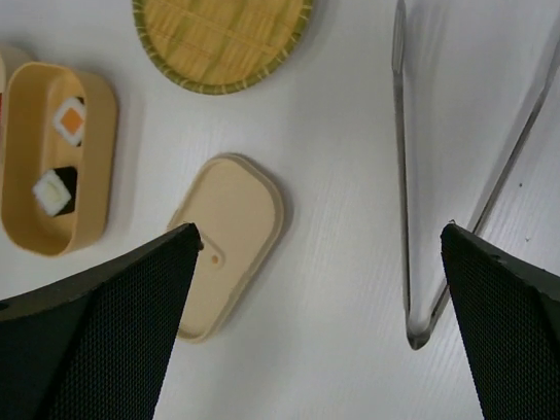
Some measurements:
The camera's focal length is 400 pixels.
depth at the round woven yellow plate at pixel <224, 4>: 0.359 meters.
TCP lateral offset to the round woven yellow plate at pixel <224, 4>: 0.087 meters left.
